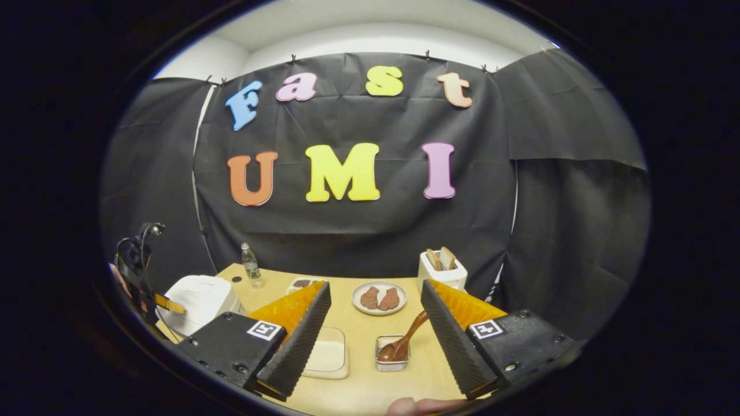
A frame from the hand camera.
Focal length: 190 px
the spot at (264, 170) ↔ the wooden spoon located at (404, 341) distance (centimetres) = 96
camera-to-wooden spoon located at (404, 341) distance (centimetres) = 30
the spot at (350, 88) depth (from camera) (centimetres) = 79
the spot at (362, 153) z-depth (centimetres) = 84
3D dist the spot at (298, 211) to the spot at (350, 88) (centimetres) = 79
